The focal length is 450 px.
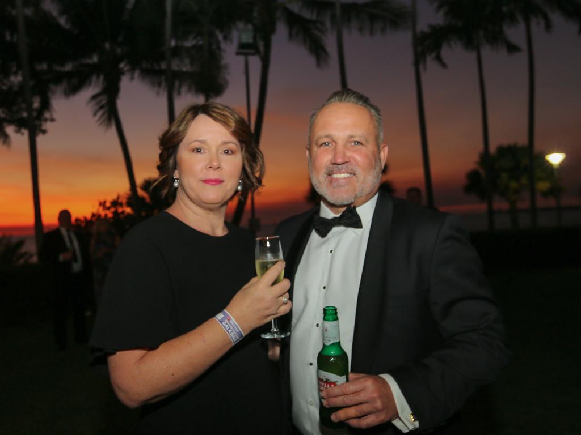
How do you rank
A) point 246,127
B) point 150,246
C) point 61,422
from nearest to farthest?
point 150,246 → point 246,127 → point 61,422

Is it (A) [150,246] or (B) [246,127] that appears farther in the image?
(B) [246,127]

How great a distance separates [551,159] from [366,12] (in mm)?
8587

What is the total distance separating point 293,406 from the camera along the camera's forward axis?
2.61m

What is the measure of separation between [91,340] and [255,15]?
15.4 meters

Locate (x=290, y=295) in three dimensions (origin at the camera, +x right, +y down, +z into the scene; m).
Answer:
(0.00, 0.48, 2.75)

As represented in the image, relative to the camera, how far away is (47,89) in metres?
23.6

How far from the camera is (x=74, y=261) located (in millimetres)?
8055

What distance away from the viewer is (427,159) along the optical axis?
18.8 meters

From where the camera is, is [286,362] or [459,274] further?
[286,362]

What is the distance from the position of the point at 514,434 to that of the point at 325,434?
2.94 metres

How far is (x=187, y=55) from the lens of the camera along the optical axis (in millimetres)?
20734

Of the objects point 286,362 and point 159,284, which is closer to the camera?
point 159,284

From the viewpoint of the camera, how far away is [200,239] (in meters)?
2.44

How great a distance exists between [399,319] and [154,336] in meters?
1.15

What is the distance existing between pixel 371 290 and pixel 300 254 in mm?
711

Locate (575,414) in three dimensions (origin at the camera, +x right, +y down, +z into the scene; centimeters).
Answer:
(302, 209, 476)

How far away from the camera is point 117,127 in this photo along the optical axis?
20.9m

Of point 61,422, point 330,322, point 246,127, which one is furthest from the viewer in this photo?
point 61,422

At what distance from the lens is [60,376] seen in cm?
650

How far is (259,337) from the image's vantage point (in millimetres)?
2488

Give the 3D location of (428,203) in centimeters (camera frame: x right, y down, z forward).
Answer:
(593, -62, 1927)

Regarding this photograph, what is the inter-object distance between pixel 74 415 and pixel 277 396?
3791mm
